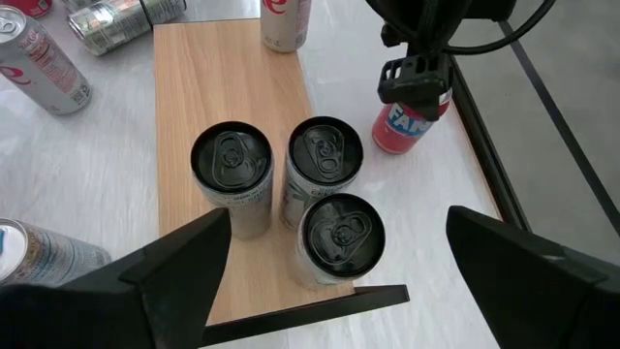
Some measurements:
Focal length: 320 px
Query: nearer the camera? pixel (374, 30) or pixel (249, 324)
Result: Pixel (249, 324).
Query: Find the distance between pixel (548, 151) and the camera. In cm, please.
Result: ~159.4 centimetres.
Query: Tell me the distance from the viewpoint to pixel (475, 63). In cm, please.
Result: ~176.8 centimetres.
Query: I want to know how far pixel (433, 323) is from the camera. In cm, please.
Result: ~37.9 centimetres.
